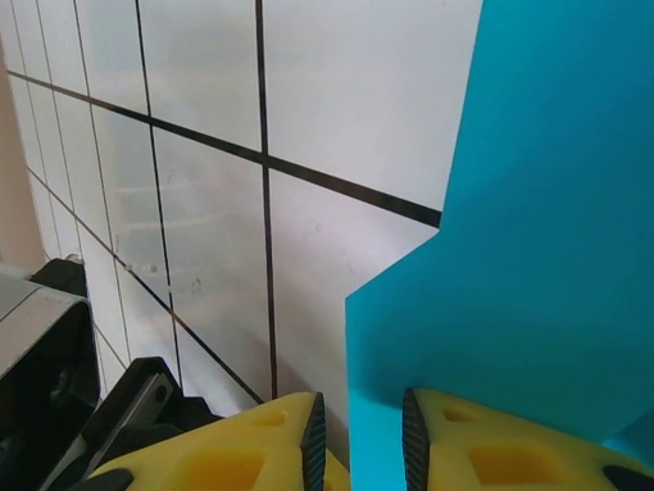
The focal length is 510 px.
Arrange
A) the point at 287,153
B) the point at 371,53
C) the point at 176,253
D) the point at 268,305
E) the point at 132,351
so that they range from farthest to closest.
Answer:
the point at 132,351 > the point at 176,253 > the point at 268,305 > the point at 287,153 > the point at 371,53

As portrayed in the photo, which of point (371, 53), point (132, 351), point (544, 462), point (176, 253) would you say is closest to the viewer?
point (544, 462)

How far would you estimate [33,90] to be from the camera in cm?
43.7

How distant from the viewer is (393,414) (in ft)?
0.33

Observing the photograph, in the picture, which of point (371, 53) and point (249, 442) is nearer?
point (249, 442)

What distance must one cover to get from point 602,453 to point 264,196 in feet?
0.40

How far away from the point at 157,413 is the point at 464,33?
15.8 centimetres

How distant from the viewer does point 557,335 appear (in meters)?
0.07

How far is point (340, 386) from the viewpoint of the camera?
0.15m

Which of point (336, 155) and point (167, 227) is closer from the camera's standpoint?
point (336, 155)

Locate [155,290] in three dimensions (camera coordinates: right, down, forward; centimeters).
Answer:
(-9.4, 2.5, 28.5)

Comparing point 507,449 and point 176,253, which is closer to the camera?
point 507,449

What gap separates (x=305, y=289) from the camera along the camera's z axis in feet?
0.52

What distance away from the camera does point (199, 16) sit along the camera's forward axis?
0.566 feet

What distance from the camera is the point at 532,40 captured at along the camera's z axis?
0.257 ft

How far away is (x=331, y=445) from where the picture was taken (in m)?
0.17

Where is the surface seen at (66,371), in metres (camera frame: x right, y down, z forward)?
(-0.062, 0.030, 0.124)

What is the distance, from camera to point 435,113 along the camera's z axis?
10.2 centimetres

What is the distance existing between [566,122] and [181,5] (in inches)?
6.05

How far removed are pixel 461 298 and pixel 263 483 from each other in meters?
0.04

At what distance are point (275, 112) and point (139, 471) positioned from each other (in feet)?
0.35

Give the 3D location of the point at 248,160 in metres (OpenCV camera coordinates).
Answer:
(-0.026, -0.028, 0.169)

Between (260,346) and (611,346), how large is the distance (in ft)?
0.46
